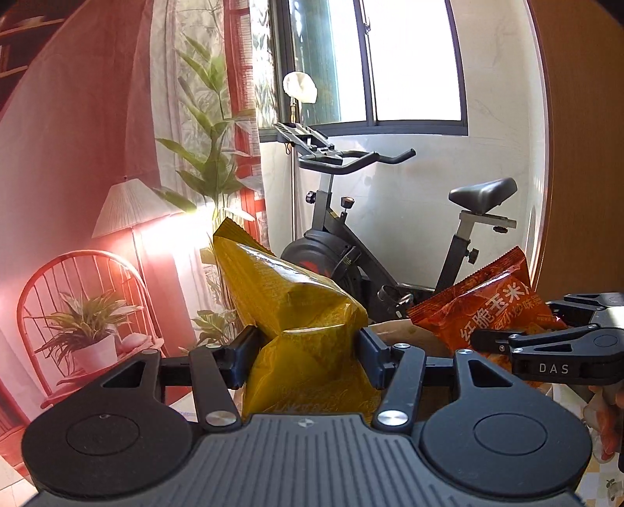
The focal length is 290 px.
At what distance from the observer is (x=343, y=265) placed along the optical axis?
1196mm

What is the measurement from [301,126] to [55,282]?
1.12m

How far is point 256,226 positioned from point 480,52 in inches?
45.80

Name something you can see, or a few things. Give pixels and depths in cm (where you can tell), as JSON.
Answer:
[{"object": "exercise bike", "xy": [362, 251], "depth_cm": 115.6}, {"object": "potted plant", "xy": [89, 331], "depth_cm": 60.0}, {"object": "yellow snack bag", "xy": [288, 304]}, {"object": "floor lamp", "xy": [128, 206], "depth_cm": 64.9}]

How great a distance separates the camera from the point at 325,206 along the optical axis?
3.932 ft

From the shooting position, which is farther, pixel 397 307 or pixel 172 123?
pixel 397 307

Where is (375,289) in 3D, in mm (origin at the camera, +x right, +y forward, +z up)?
(285, 1193, -105)

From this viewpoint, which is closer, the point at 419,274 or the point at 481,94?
the point at 481,94

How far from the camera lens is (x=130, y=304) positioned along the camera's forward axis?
2.284ft

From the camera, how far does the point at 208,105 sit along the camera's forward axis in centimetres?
76.4

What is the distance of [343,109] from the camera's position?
143.5 centimetres

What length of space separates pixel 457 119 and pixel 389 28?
59.5 cm

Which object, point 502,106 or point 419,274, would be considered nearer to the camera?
point 502,106

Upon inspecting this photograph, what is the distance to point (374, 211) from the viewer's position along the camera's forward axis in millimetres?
1395

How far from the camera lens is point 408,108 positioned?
1215 millimetres

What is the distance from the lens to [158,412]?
5.8 cm

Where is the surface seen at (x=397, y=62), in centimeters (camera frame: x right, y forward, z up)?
(44.9, 113.7, 99.0)

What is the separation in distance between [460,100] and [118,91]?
1.28 metres
